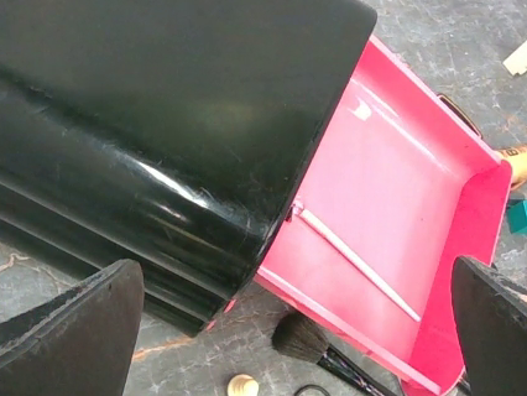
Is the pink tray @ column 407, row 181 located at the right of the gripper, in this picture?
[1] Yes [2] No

[1] Yes

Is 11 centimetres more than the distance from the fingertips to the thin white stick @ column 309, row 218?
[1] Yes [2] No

[2] No

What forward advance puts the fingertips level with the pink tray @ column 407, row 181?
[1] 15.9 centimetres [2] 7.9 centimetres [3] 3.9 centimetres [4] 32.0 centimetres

[1] 15.9 centimetres

